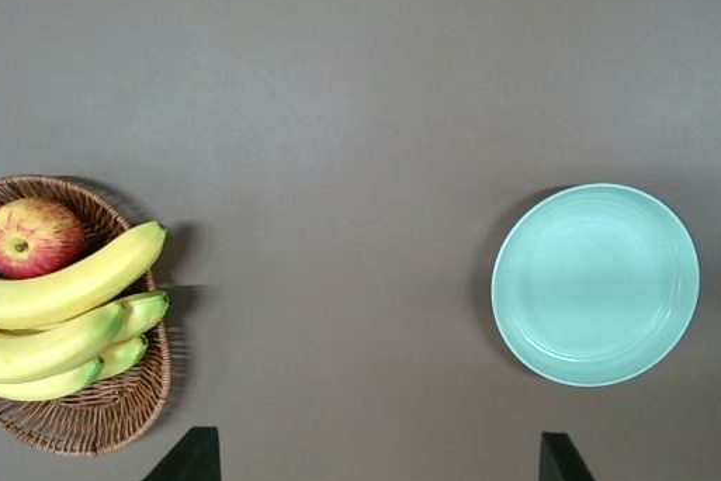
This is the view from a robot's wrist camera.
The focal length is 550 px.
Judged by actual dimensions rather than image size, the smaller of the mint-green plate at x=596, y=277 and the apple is the apple.
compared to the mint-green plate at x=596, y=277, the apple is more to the left in this shot.
